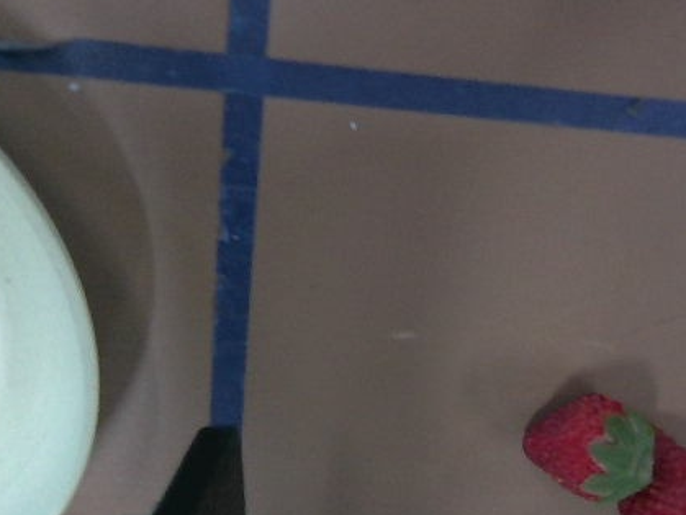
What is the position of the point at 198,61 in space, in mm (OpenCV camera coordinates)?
(-35, -48, 190)

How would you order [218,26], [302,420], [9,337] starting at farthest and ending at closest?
[302,420]
[9,337]
[218,26]

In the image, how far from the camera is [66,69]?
0.191 meters

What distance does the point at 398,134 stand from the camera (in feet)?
0.650

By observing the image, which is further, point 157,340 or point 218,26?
point 157,340

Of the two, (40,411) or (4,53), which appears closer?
(4,53)

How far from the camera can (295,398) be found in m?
0.234

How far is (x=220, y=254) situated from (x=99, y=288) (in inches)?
1.36

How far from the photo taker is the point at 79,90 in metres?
0.193

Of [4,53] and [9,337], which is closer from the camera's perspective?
[4,53]

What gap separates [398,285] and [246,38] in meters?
0.078

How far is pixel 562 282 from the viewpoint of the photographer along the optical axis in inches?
8.52

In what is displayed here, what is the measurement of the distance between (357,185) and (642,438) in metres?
0.109

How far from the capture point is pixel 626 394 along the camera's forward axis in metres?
0.234

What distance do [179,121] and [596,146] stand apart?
10.8 centimetres

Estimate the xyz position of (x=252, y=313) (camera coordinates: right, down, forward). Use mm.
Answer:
(-25, 16, 221)

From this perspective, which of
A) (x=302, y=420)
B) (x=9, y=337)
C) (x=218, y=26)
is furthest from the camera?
(x=302, y=420)

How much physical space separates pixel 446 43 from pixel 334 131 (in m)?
0.036

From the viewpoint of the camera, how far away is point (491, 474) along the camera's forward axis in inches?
9.77

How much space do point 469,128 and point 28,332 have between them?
0.416 feet

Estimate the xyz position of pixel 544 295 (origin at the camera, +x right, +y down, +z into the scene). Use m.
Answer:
(0.058, 0.011, 0.218)

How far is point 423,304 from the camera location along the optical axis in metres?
0.220

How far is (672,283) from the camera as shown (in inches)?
8.52
